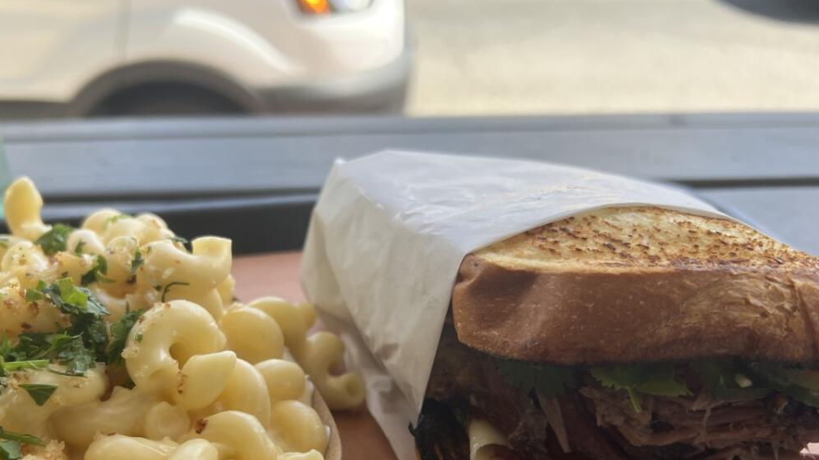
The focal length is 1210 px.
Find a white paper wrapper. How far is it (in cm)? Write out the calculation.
Pixel: (423, 252)
Edge pixels: (328, 324), (587, 170)
Apparent size = sqrt((587 - 328)**2 + (324 - 170)**2) = 301 px
Real size ~ 9.0 cm
Distance = focal length * real size / apparent size = 1210 * 9.0 / 301 = 36.2 cm
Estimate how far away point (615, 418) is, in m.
0.304
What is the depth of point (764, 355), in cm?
29.8
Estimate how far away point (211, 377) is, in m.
0.300
